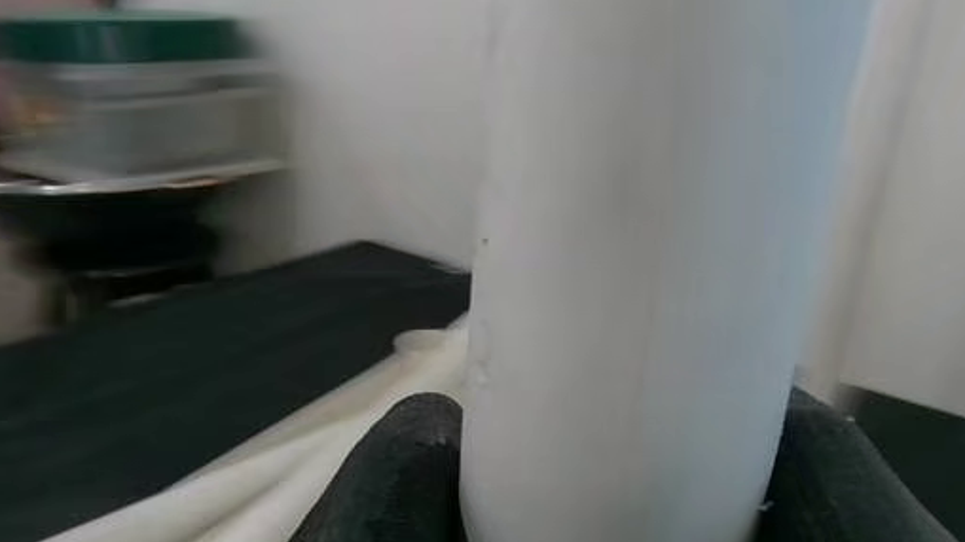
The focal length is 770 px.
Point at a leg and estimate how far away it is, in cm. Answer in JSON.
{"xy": [653, 252], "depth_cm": 5.8}
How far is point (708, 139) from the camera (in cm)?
5.6
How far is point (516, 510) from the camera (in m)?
0.066
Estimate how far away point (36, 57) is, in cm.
82.9
